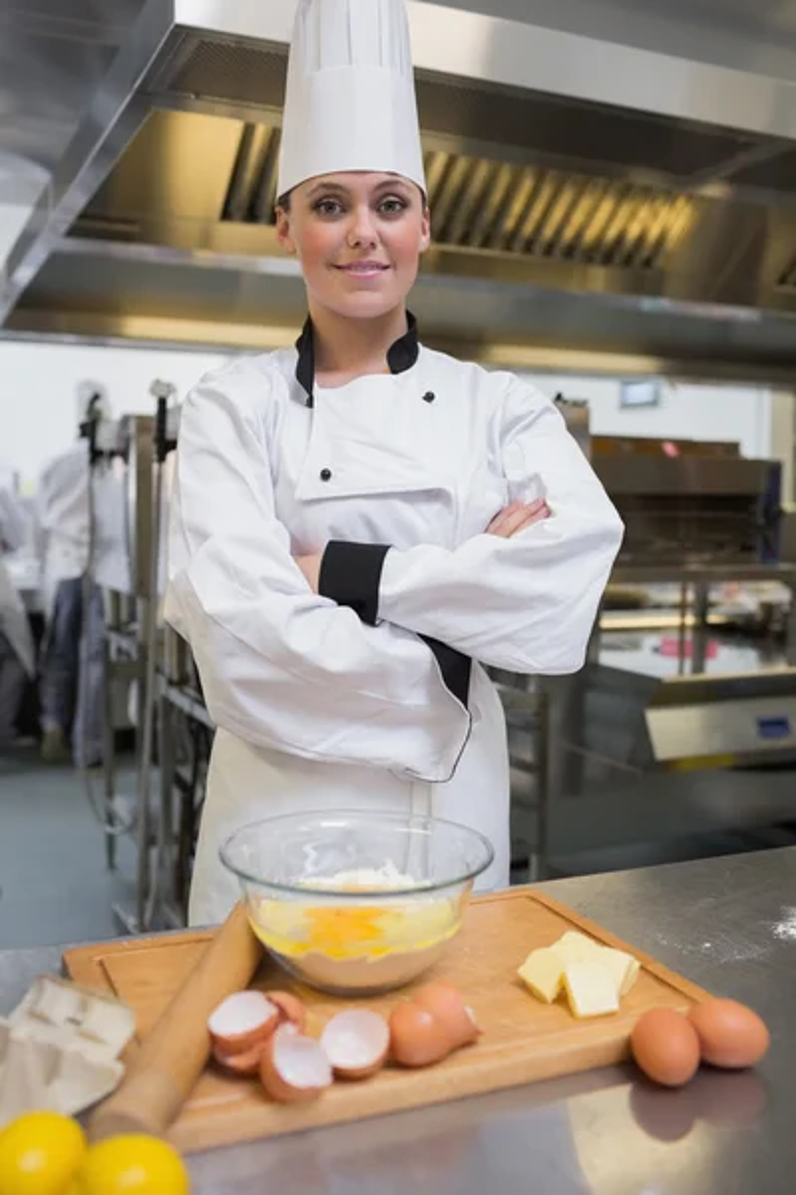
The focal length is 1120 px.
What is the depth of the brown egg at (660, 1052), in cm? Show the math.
Edge pixels: (665, 1008), (666, 1087)
Real size ≈ 5.3 cm
Size in pixels = √((666 - 665)² + (1087 - 1008)²) = 79 px
Depth = focal length · real size / size in pixels = 1120 · 5.3 / 79 = 75.1 cm
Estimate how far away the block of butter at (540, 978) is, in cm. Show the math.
Edge pixels: (546, 947), (546, 1003)
Real size ≈ 4.3 cm
Size in pixels = 1003 - 947 = 56 px
Depth = focal length · real size / size in pixels = 1120 · 4.3 / 56 = 86.0 cm
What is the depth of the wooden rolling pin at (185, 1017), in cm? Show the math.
Edge pixels: (245, 908), (91, 1139)
Real size ≈ 17.4 cm
Size in pixels = √((245 - 91)² + (1139 - 908)²) = 278 px
Depth = focal length · real size / size in pixels = 1120 · 17.4 / 278 = 70.1 cm
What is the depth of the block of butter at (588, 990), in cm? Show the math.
Edge pixels: (591, 961), (591, 1018)
Real size ≈ 4.2 cm
Size in pixels = 1018 - 961 = 57 px
Depth = focal length · real size / size in pixels = 1120 · 4.2 / 57 = 82.5 cm
